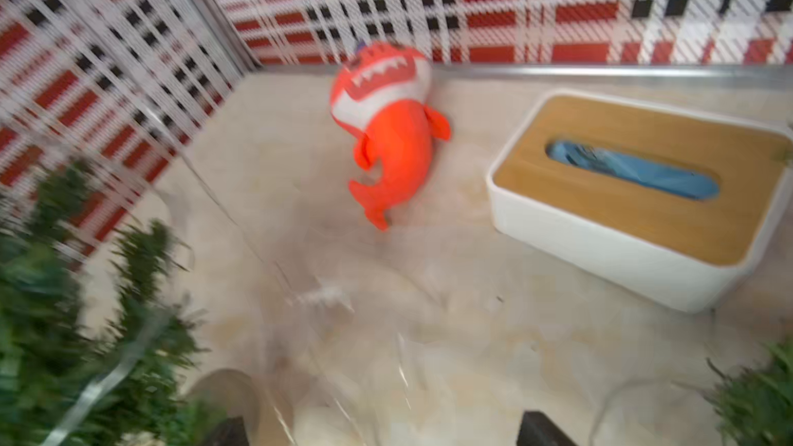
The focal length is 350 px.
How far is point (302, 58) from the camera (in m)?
0.70
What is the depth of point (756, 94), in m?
0.32
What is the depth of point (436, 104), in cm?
46.7
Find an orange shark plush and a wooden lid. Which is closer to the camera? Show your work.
Orange shark plush: at (380, 92), depth ≈ 38.1 cm
Wooden lid: at (708, 229), depth ≈ 22.6 cm
Comparison: 22.6 < 38.1
Closer to the camera: wooden lid
